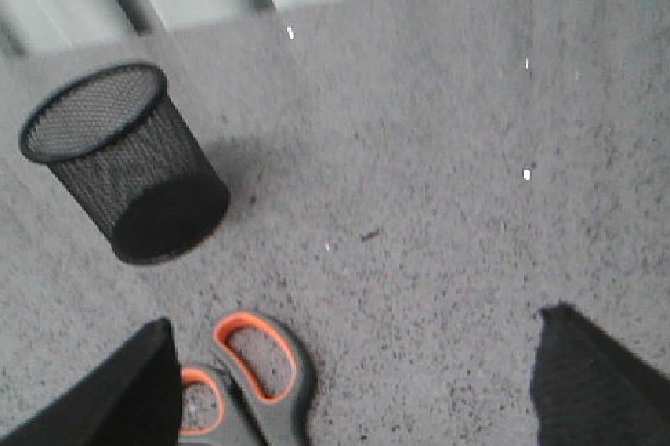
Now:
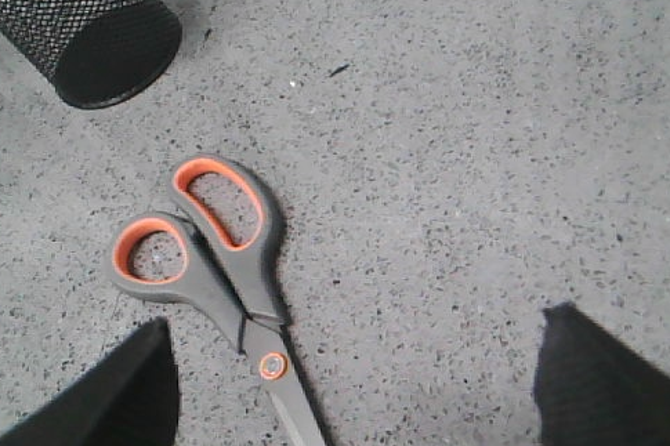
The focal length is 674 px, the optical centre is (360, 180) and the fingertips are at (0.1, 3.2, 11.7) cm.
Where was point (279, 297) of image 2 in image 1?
out of view
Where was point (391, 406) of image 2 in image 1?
out of view
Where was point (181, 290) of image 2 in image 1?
[215, 441]
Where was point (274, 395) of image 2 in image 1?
out of view
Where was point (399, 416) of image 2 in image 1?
out of view
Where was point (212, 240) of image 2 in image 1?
[246, 392]
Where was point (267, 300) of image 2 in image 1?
out of view
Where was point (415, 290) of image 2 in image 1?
out of view
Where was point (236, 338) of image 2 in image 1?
out of view
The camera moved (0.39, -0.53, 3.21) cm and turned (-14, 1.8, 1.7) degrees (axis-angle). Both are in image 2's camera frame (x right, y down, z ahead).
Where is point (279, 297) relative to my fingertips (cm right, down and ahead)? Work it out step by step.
Match in image 1: out of view, so can't triangulate
Depth ≈ 28.7 cm
Right of the camera = (x − centre x) × depth / focal length = (279 − 360) × 28.7 / 674 = -3.4 cm
Down from the camera = (y − centre y) × depth / focal length = (297 − 180) × 28.7 / 674 = 5.0 cm
From the fingertips = (right, down, depth) − fingertips = (-3.4, 5.0, 28.7) − (0.1, 3.2, 11.7) = (-3.5, 1.8, 17.0) cm
Between the fingers? no
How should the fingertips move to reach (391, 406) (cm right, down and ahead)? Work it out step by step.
Match in image 1: out of view, so can't triangulate
Depth ≈ 25.0 cm
Right of the camera = (x − centre x) × depth / focal length = (391 − 360) × 25.0 / 674 = 1.1 cm
Down from the camera = (y − centre y) × depth / focal length = (406 − 180) × 25.0 / 674 = 8.4 cm
From the fingertips = (right, down, depth) − fingertips = (1.1, 8.4, 25.0) − (0.1, 3.2, 11.7) = (1.0, 5.2, 13.3) cm
Between the fingers? no
